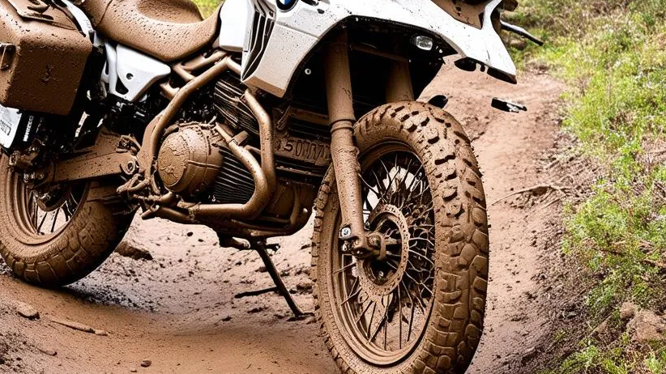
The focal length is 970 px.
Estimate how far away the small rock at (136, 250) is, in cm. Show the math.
Opposite edges: (116, 245), (152, 259)
Actual size ≈ 26.3 cm
Size in the image = sqrt((152 - 116)^2 + (259 - 245)^2) = 39 px
Distance from the camera = focal length * actual size / size in the image = 970 * 26.3 / 39 = 654.1 cm
